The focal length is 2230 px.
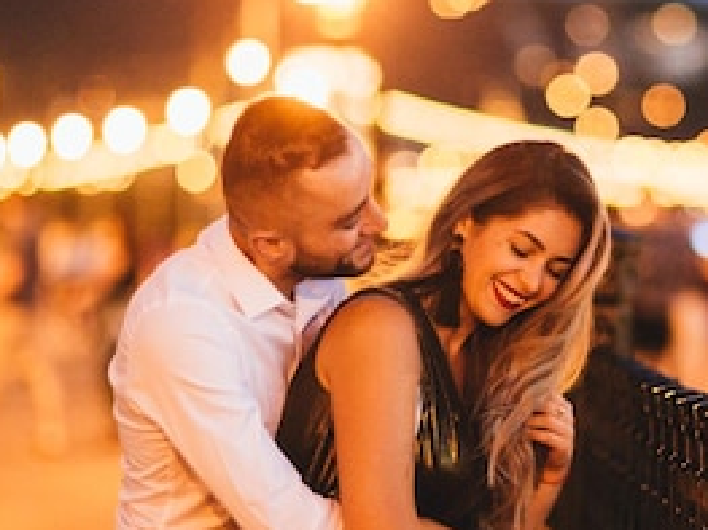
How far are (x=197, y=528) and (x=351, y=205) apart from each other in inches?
24.3

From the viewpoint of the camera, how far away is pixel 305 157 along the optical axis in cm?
363

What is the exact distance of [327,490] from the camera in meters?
3.56

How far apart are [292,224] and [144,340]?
305 mm

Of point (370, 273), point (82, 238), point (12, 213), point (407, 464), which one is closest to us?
point (407, 464)

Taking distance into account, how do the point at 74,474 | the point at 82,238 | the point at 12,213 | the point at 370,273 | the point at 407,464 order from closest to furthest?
the point at 407,464, the point at 370,273, the point at 74,474, the point at 12,213, the point at 82,238

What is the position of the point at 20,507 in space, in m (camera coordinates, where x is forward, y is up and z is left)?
(13.42, -1.44, 1.97)

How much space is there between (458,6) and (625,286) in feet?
225

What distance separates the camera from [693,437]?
465 centimetres

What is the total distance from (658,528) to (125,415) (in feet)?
5.47

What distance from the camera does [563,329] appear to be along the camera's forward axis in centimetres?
367

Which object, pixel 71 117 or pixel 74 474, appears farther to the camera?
pixel 71 117

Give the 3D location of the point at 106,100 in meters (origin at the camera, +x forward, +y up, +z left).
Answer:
(78.45, 5.72, 8.59)

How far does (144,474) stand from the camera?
383 centimetres

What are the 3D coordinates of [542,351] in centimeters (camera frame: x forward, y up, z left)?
(366, -14, -31)

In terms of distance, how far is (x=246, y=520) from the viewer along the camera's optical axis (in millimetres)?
3470

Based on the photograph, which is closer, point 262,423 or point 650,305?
point 262,423

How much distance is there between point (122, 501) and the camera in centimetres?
394

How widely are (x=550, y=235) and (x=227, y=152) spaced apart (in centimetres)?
55

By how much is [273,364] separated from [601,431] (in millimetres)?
2373

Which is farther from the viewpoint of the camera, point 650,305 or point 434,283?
point 650,305

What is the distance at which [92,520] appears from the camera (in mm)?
12879

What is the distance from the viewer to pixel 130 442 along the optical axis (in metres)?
3.82
